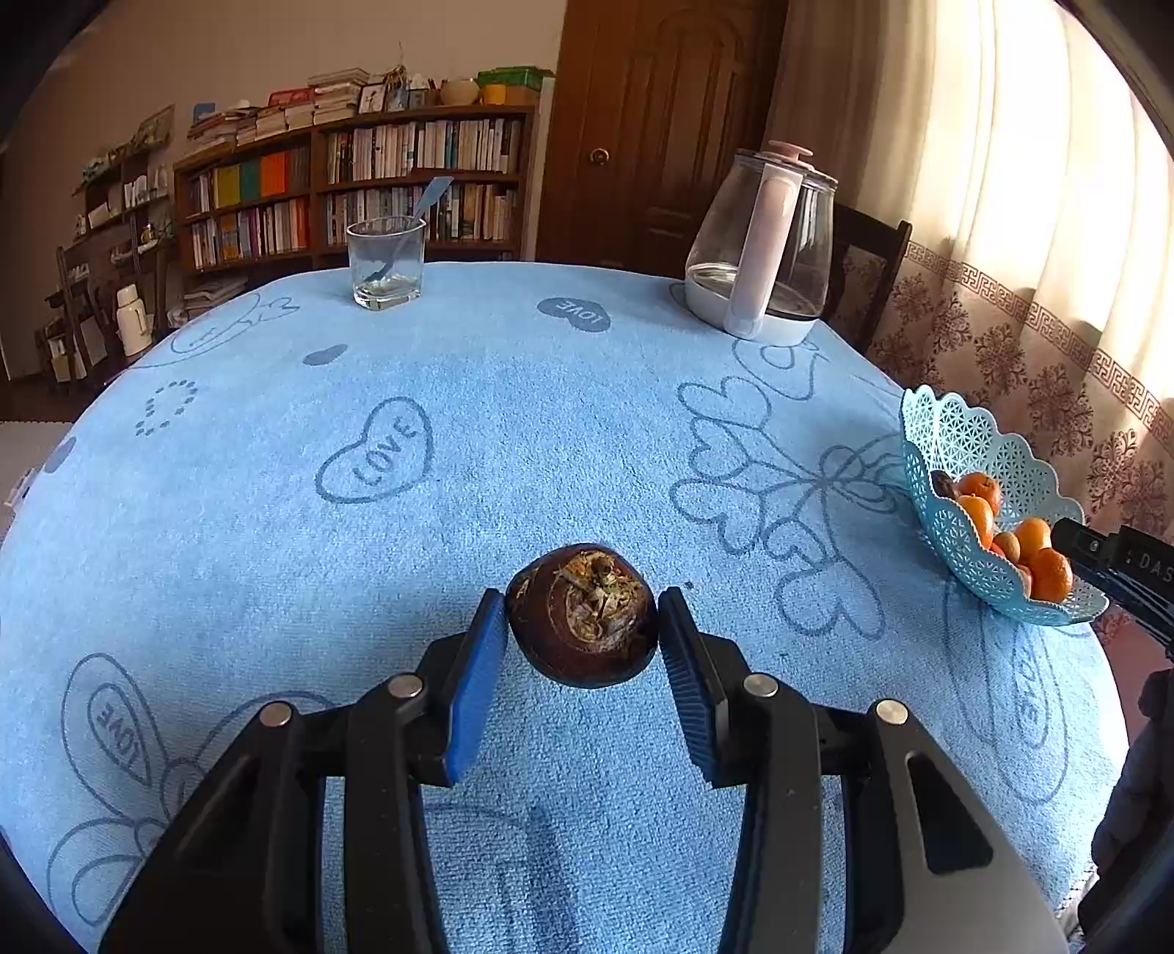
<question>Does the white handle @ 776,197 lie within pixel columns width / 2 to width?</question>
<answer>Yes.</answer>
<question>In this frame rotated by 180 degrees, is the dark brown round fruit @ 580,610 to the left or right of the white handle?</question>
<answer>Right.</answer>
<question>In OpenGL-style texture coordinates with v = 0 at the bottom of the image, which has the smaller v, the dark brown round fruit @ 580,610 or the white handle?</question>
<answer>The dark brown round fruit.</answer>
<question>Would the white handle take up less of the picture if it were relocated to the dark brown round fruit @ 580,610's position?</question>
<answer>No.</answer>
